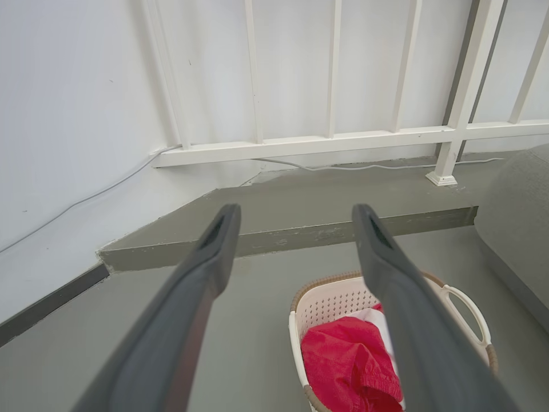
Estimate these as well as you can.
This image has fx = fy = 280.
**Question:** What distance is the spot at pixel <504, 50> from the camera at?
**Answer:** 0.858 m

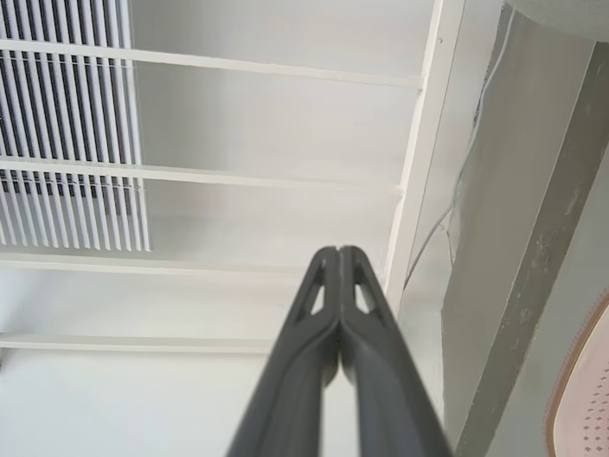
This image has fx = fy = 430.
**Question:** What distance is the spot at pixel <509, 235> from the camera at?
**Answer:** 0.758 m

